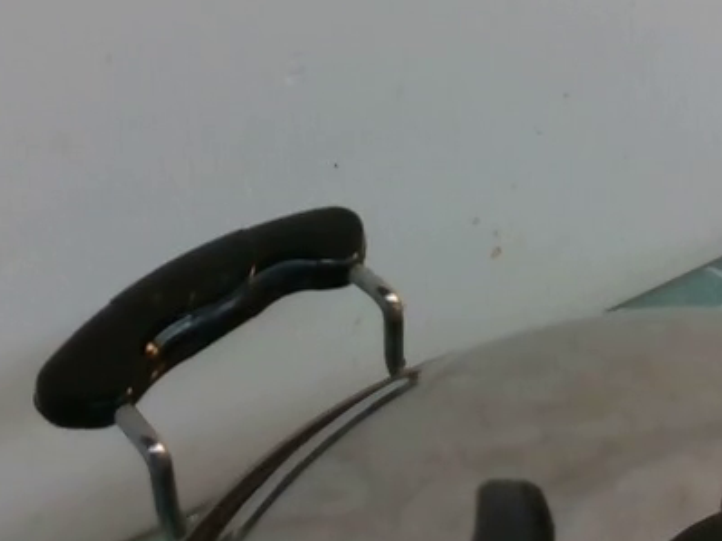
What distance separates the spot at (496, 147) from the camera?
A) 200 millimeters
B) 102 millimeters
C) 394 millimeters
C
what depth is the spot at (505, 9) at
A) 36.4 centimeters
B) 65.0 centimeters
A
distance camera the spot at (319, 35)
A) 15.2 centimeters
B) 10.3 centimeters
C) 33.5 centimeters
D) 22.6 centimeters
C
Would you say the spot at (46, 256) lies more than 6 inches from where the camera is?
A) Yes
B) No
A
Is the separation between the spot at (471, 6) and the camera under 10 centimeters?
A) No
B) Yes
A
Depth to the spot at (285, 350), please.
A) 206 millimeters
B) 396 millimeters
B
